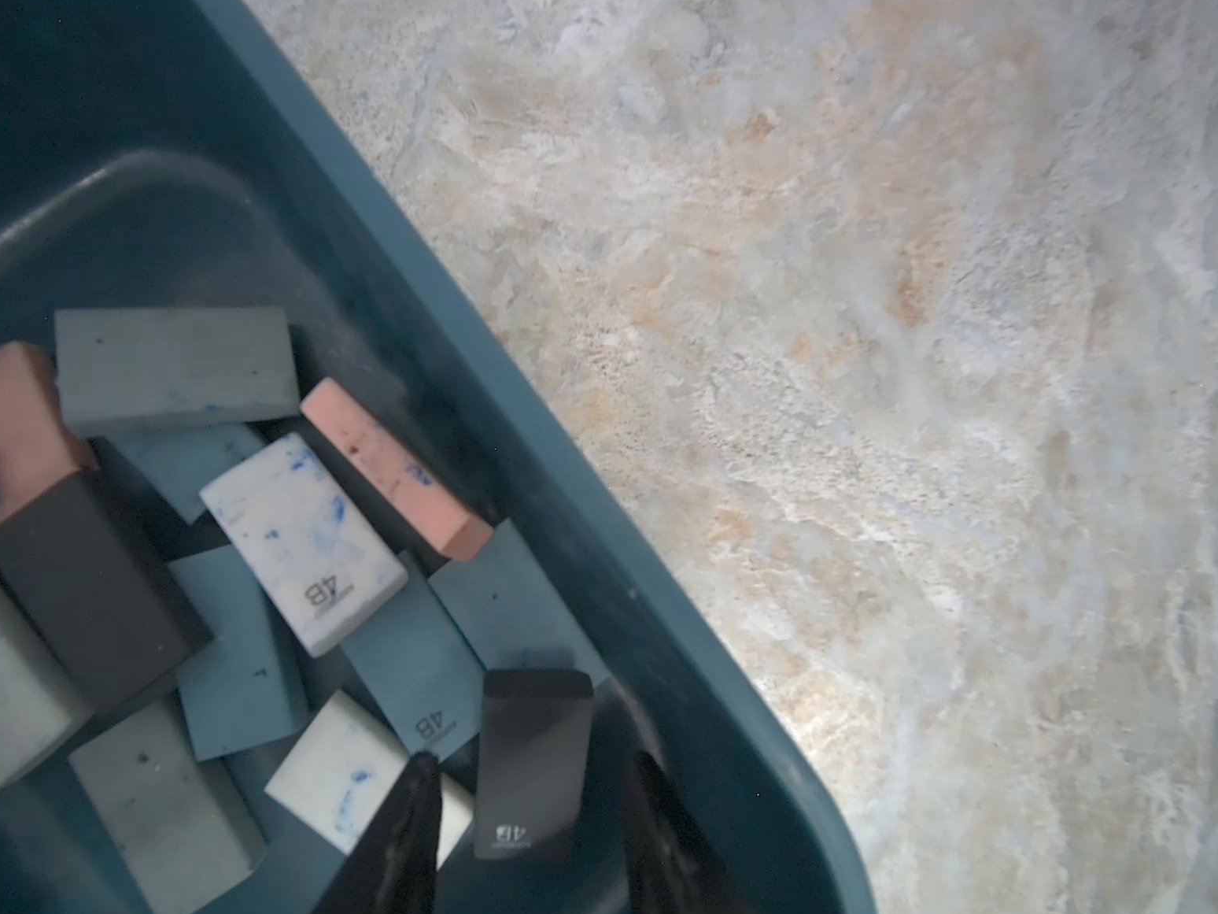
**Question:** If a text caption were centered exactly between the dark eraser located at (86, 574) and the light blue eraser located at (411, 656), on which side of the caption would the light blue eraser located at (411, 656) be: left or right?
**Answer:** Right.

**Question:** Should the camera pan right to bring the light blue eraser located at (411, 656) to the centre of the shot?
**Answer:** No.

